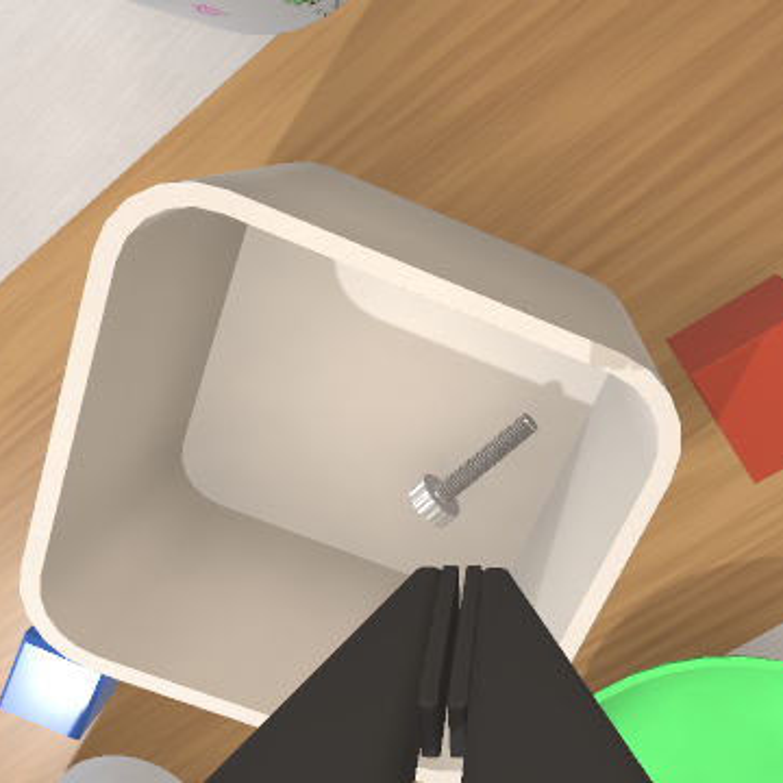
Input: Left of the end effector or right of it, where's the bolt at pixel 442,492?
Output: Left.
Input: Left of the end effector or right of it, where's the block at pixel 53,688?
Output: Left.
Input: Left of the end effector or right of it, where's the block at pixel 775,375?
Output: Right.
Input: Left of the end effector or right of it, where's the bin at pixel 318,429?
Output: Left.
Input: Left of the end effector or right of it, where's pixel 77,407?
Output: Left.
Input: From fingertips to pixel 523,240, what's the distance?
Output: 107 millimetres.
